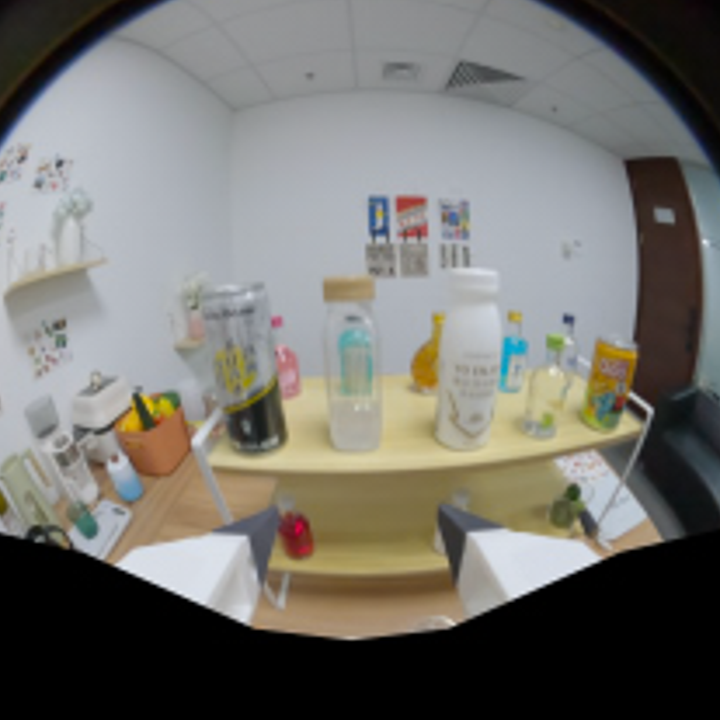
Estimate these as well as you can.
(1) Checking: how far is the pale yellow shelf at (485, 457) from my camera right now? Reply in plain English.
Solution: Approximately 233 millimeters.
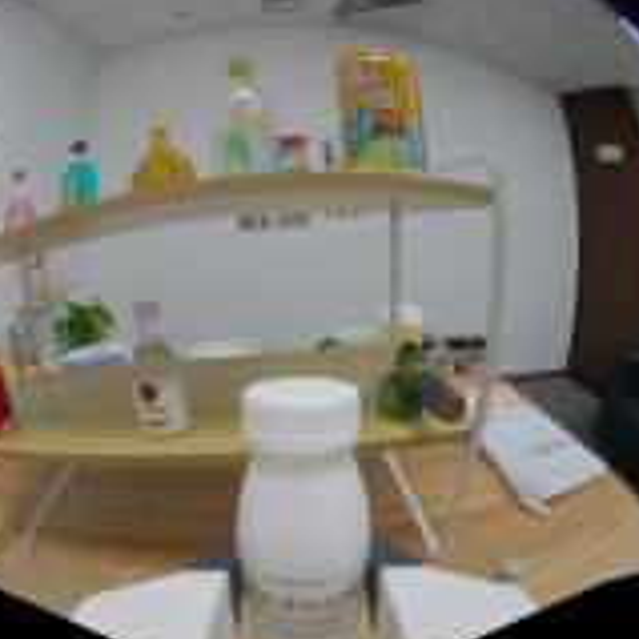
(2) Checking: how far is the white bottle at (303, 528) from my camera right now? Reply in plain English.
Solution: Approximately 88 millimeters.
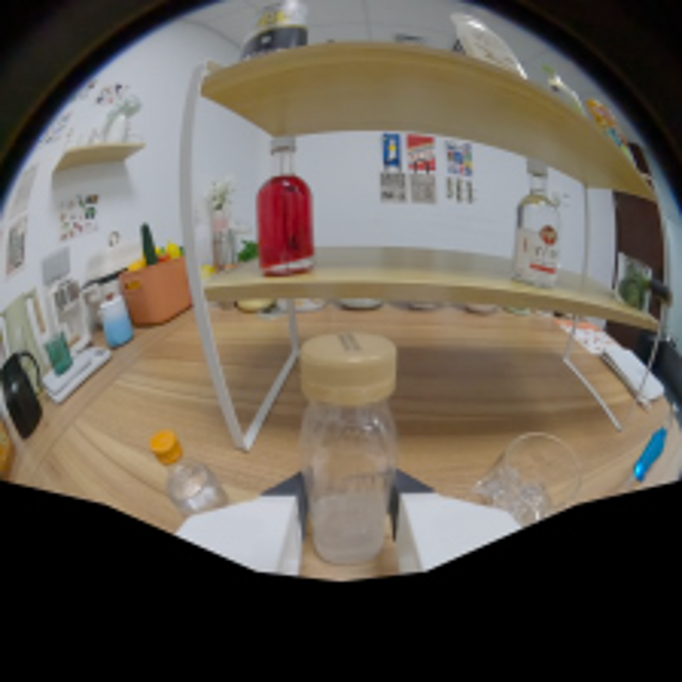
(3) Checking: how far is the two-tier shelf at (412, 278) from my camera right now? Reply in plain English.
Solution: Approximately 152 millimeters.
